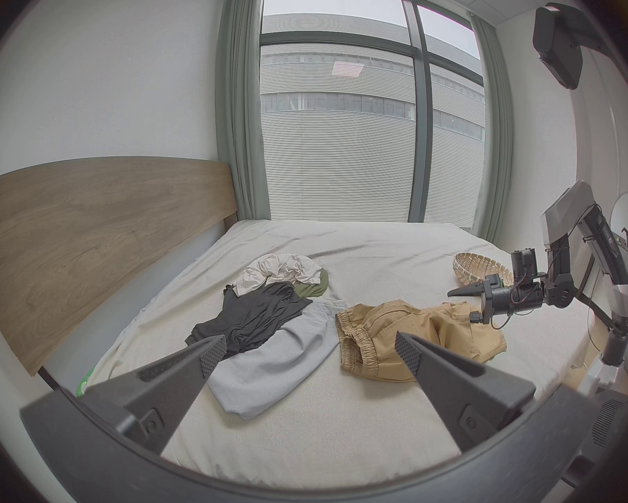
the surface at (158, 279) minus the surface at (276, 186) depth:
-90.3 centimeters
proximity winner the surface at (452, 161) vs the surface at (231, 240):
the surface at (231, 240)
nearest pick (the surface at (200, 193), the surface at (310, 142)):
the surface at (200, 193)
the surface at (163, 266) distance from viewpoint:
58.3 centimeters
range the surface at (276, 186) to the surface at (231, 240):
68.4 centimeters
